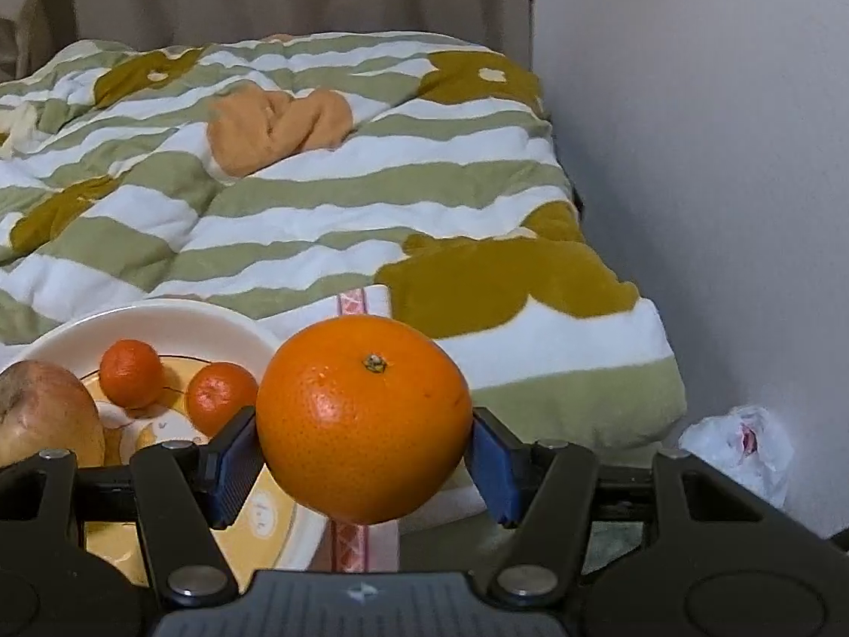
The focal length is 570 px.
Fingers open to 12 cm. Is the big orange at (x=362, y=411) narrow enough for them? Yes or no?
=> Yes.
Answer down or up: on screen, which way is the plate at (x=275, y=533) from the big orange at (x=362, y=411)?
=> Down.
Is the big orange at (x=362, y=411) supposed to come closer to the camera or go farther from the camera to get to the plate at (x=275, y=533)?
=> Farther.
